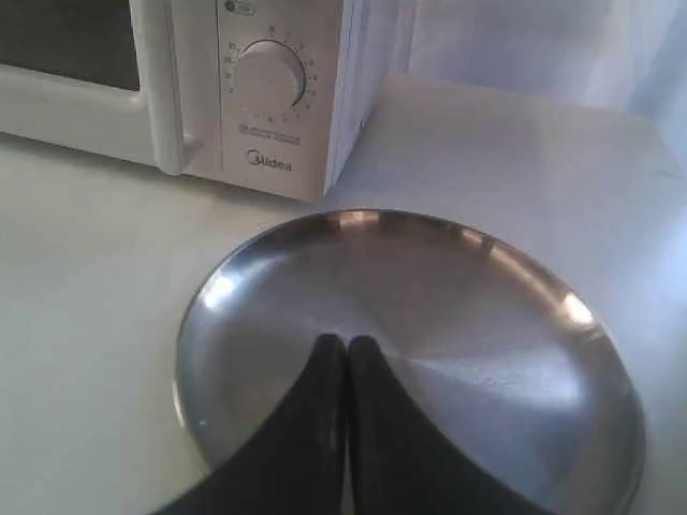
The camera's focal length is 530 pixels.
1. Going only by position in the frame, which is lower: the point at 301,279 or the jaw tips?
the jaw tips
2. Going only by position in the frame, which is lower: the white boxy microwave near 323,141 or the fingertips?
the fingertips
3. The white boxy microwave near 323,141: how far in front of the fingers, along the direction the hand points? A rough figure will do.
28cm
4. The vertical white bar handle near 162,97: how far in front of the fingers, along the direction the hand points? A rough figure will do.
28cm
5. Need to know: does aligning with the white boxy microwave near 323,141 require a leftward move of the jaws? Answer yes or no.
yes
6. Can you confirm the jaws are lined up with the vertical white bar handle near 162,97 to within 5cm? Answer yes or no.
no
